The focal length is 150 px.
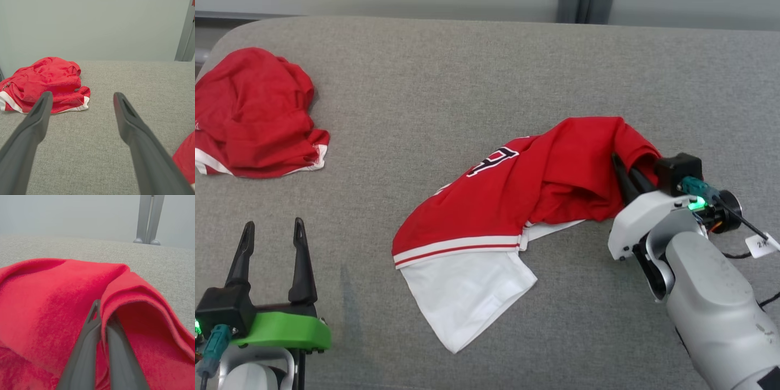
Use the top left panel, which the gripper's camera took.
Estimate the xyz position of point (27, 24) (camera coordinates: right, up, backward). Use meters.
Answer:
(-0.334, 0.352, -0.671)

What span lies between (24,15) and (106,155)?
72.8 cm

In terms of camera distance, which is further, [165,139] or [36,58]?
[36,58]

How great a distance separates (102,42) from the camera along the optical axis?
2.287 feet

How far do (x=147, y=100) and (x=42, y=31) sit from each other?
623 millimetres

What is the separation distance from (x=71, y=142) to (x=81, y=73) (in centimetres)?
19.7

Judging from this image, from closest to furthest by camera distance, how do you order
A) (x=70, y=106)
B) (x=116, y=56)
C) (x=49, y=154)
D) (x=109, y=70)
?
(x=49, y=154) → (x=70, y=106) → (x=109, y=70) → (x=116, y=56)

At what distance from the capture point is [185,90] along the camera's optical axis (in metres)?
0.307

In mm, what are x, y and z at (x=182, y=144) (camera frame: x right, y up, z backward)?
(101, -57, -198)

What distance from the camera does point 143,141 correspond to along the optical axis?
76mm

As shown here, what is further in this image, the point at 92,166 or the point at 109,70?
the point at 109,70

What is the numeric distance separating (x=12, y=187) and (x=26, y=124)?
0.029 m

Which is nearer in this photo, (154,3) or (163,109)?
(163,109)

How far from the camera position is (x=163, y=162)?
0.066 meters

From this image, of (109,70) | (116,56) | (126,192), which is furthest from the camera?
(116,56)

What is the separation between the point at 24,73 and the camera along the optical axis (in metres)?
0.342

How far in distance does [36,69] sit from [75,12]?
0.407 m

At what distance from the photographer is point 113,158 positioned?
20.1 centimetres

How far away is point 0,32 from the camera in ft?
2.302

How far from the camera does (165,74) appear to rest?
359 millimetres

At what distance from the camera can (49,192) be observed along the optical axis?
0.170 m

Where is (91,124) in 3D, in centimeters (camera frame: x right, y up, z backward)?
(-1.0, -4.3, -24.2)

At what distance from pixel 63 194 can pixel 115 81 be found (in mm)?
233
